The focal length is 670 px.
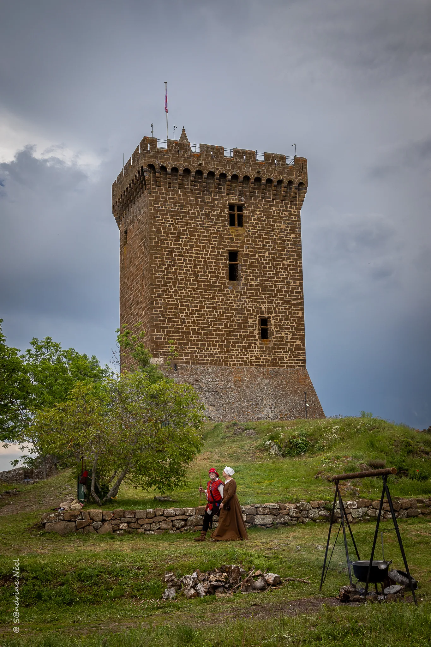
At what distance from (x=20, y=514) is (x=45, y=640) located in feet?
34.5

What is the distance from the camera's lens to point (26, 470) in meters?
33.9

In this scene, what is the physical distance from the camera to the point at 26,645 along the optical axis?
7469mm

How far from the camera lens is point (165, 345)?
29.3 meters

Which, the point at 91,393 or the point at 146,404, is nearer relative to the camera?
the point at 146,404

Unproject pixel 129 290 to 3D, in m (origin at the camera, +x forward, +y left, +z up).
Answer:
(32.88, 4.22, 1.60)

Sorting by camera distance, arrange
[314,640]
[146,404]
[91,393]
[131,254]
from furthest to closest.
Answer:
[131,254], [91,393], [146,404], [314,640]

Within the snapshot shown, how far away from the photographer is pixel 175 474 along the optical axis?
55.7 ft

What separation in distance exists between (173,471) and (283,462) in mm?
5712

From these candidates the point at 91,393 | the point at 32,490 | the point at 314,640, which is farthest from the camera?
the point at 91,393

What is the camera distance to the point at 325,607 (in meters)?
8.35

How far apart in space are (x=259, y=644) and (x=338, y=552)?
534cm

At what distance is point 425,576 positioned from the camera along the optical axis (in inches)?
412

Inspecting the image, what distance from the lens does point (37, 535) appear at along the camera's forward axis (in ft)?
46.9

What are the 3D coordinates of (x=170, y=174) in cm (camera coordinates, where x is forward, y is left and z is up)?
(3080, 207, 682)

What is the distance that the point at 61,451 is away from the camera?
56.9 feet

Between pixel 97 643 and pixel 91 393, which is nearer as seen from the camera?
pixel 97 643

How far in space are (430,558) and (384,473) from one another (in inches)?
135

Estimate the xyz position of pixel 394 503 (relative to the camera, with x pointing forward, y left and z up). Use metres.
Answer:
(14.98, -4.01, -4.01)

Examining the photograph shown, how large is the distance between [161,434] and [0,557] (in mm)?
5919

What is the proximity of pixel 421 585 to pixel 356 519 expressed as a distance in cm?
505

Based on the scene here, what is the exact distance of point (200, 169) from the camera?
31.1m

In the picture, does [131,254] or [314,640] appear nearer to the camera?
[314,640]
